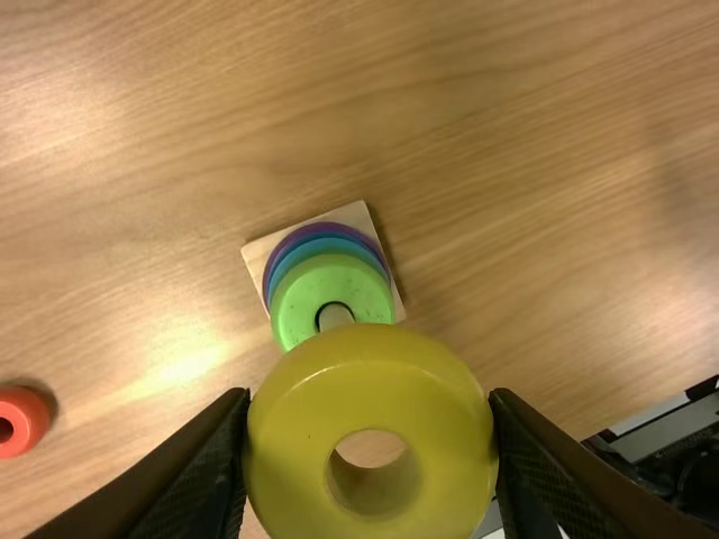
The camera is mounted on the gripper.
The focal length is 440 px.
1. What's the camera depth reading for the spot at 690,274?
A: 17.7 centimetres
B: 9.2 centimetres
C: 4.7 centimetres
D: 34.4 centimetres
D
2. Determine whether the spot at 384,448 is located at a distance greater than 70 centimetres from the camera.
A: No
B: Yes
A
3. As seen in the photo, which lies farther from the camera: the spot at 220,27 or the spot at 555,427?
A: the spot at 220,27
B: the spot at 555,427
A
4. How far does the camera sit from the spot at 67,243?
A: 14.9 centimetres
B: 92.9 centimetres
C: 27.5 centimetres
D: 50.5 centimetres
C
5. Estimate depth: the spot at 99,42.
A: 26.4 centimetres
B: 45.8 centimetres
A
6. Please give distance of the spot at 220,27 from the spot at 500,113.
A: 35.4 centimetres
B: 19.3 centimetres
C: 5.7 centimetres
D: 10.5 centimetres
B
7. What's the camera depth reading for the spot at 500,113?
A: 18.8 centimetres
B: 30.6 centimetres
B
